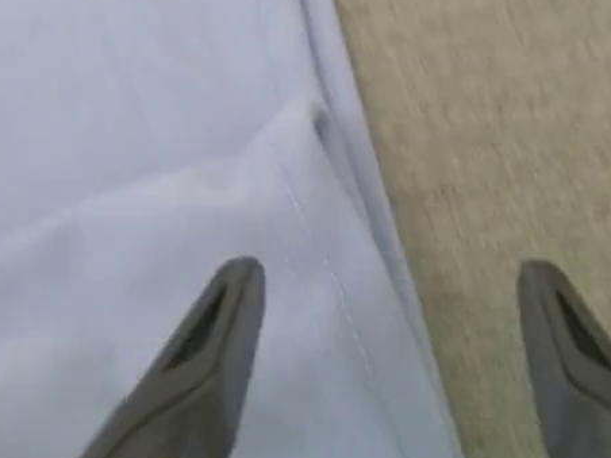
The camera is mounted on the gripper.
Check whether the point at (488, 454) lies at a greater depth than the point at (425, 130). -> No.
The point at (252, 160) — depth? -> 15.6 centimeters.
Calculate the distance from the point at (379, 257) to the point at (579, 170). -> 4.9 centimeters.
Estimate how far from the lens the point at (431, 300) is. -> 14.3 centimeters.
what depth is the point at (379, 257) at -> 14.2 centimeters.
